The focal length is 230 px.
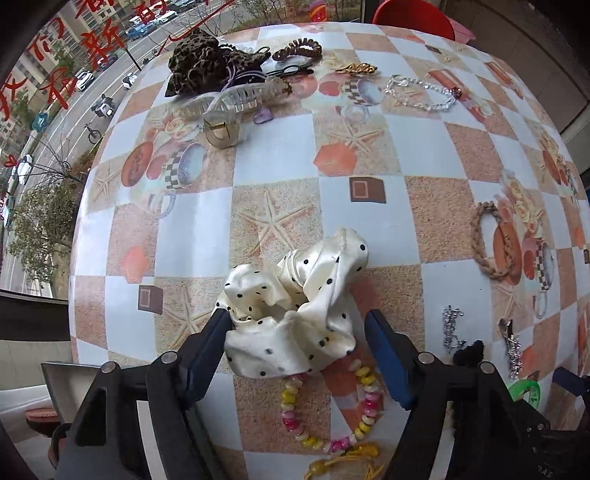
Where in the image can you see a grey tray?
(55, 384)

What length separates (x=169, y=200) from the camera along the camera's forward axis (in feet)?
0.527

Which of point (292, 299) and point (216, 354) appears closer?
point (216, 354)

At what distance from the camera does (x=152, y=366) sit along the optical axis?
64mm

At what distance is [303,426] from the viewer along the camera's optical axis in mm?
119

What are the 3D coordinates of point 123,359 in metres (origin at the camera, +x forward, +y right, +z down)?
(0.134, -0.148, 0.091)

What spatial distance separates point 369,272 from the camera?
13.8cm

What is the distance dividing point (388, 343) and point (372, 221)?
8.6 cm

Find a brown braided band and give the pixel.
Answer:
[494, 240]

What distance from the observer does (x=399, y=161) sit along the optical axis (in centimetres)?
15.2

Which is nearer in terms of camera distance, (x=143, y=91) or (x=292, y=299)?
(x=292, y=299)

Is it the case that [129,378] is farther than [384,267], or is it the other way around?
[384,267]

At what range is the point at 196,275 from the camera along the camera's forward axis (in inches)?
5.77

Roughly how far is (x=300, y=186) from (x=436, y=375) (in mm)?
138

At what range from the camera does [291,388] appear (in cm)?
12.4

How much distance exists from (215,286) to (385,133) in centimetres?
17.6

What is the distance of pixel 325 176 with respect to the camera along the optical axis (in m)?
0.154

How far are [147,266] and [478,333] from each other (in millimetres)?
256

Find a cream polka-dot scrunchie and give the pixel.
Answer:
(295, 310)

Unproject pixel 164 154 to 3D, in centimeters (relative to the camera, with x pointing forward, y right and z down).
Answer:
(17.2, -12.4, -9.1)
